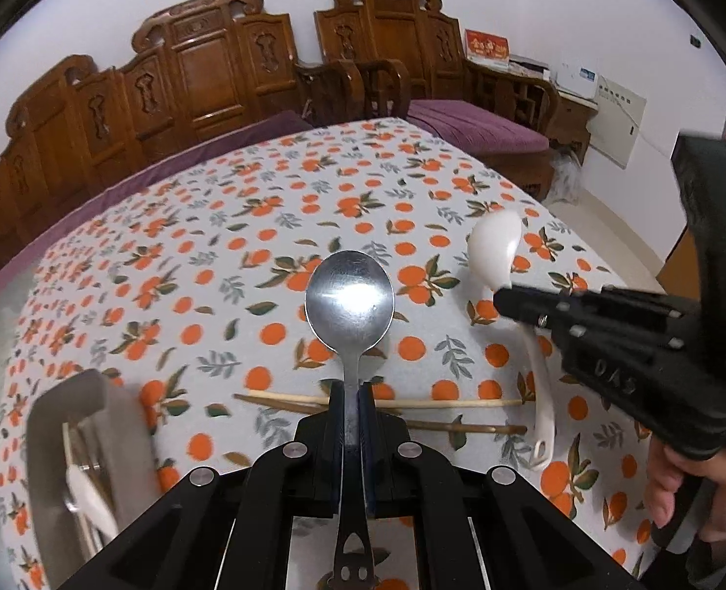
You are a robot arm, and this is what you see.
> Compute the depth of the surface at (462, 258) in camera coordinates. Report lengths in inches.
About 11.2 in.
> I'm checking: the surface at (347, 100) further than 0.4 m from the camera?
Yes.
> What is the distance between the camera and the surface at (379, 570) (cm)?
11.9 cm.
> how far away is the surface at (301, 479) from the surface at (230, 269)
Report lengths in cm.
Looks like 25.4 cm.
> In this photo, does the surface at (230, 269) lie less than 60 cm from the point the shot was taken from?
Yes.
